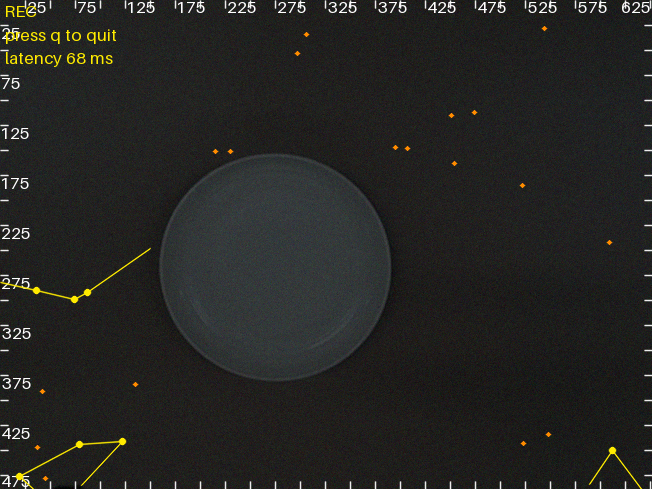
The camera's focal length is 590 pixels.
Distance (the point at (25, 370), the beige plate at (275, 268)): 25.5 cm
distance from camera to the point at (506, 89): 51.8 cm
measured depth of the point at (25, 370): 53.3 cm
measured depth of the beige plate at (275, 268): 52.5 cm
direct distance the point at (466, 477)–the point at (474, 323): 15.4 cm
